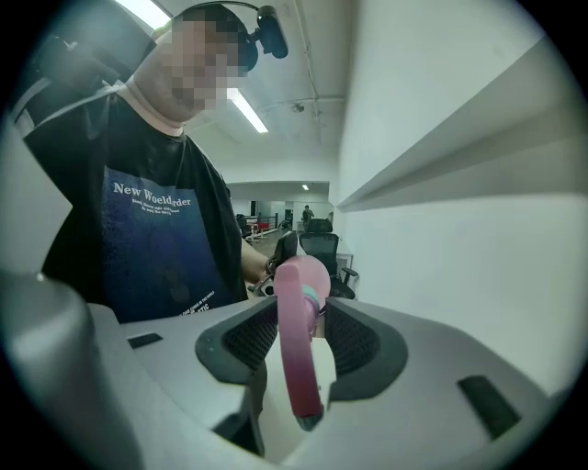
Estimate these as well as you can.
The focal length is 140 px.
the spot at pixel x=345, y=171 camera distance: 1.79 m.
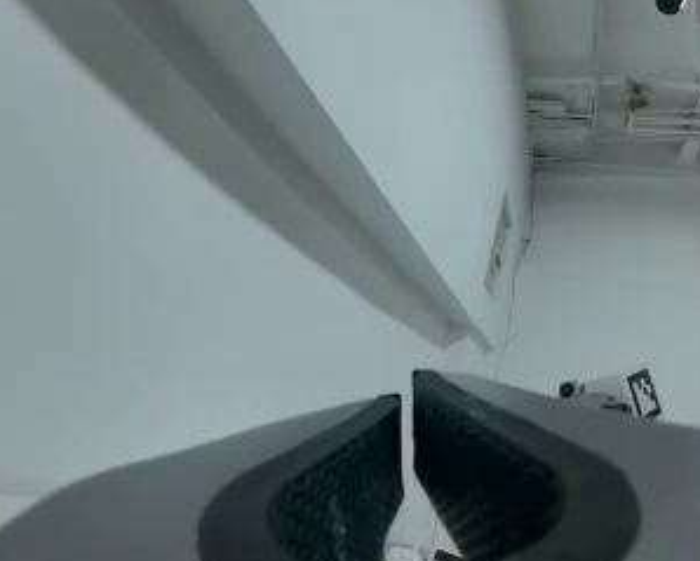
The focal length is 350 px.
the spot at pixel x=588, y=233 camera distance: 2.34 m.
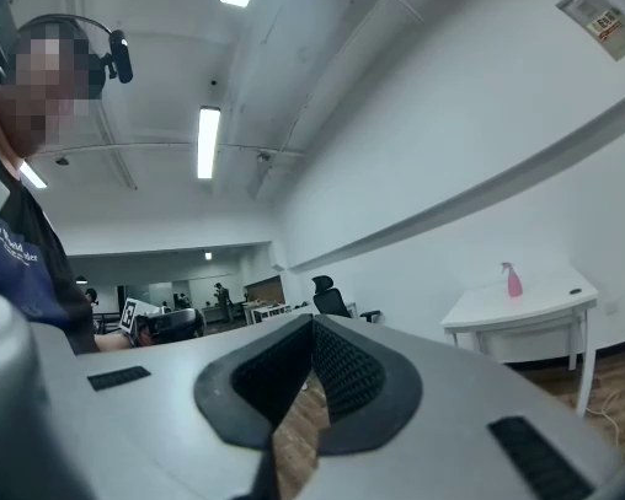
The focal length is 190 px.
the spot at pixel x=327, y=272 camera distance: 2.86 m.
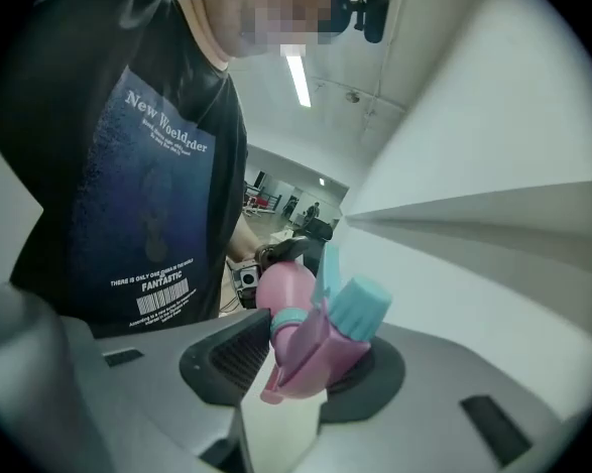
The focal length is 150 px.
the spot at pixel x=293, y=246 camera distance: 0.21 m.
